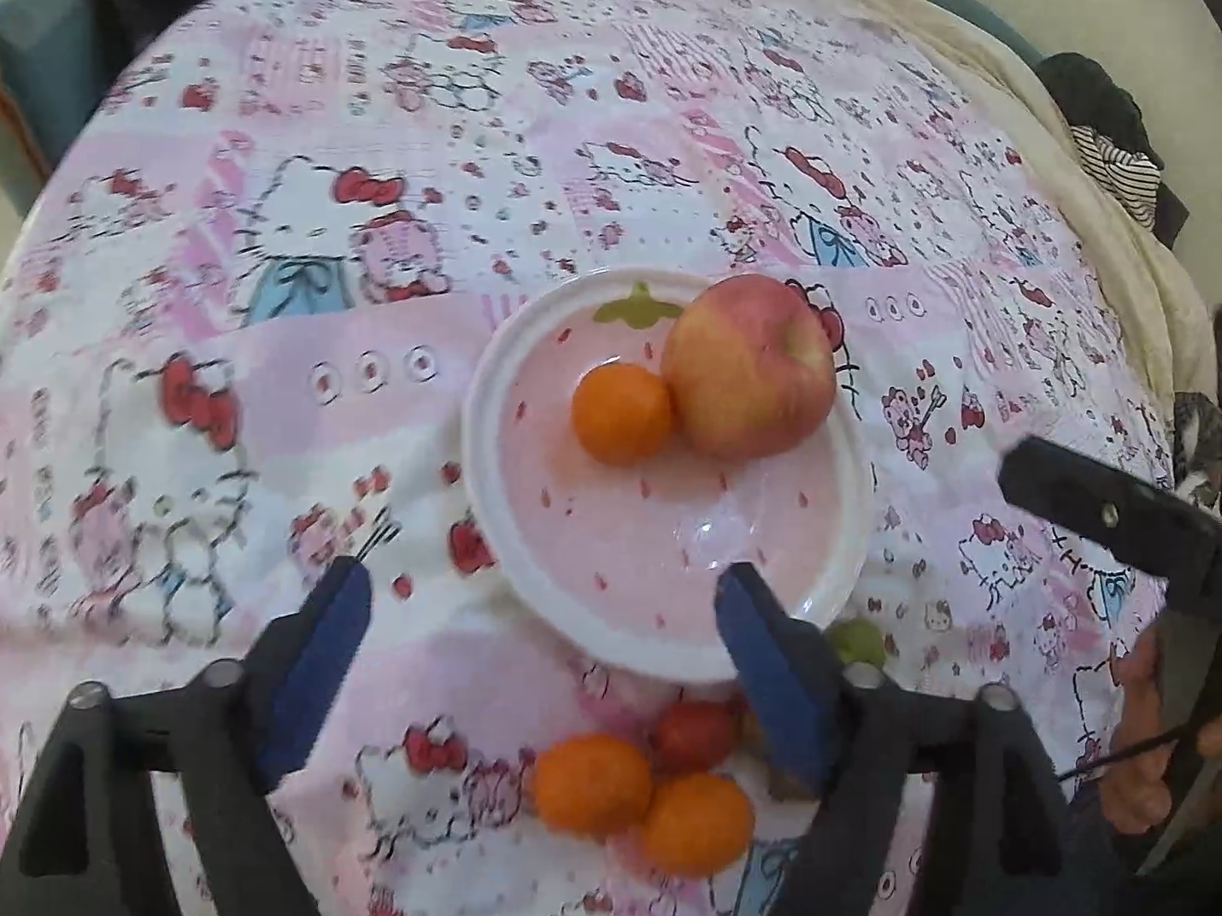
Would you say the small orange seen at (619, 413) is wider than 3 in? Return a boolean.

false

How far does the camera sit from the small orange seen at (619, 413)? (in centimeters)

20.8

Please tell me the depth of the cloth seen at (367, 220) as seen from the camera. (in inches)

9.8

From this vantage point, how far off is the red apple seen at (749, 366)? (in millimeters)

191

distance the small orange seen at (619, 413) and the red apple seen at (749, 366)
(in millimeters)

55

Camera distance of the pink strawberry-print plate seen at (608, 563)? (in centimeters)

21.7

